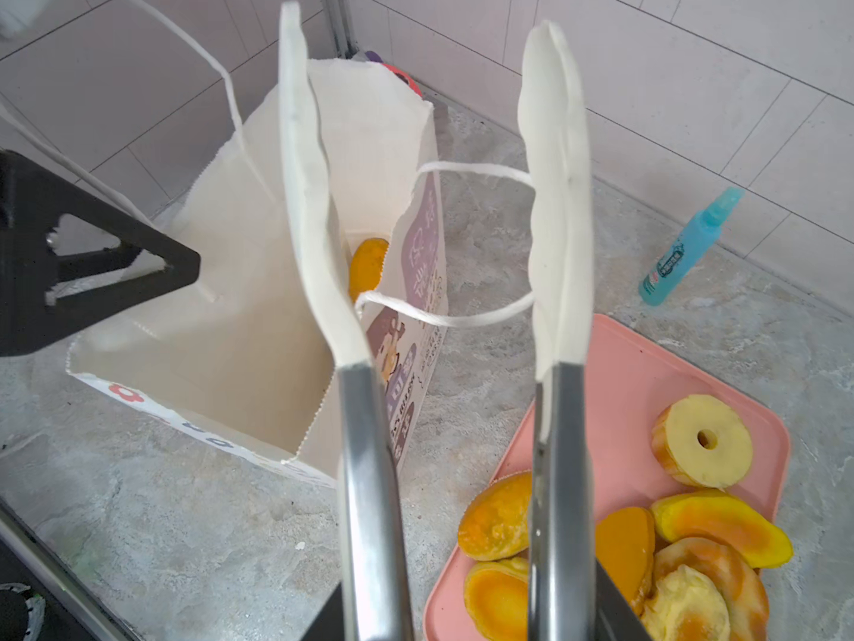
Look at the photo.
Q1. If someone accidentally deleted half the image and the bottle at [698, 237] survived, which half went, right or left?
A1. Left

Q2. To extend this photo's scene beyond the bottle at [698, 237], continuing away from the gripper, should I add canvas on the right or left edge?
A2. Right

